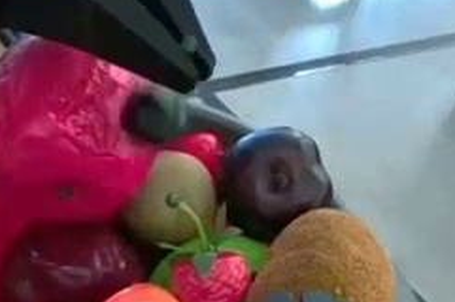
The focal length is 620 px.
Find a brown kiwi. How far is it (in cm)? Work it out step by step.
Location: (327, 259)
Opposite edges: (268, 257), (393, 278)
Size in the image = sqrt((393 - 268)^2 + (278 - 257)^2) = 127 px
True size ≈ 5.1 cm
Distance = focal length * true size / size in the image = 620 * 5.1 / 127 = 24.9 cm
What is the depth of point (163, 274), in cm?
26.3
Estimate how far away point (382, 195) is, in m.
2.208
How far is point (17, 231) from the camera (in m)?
0.275
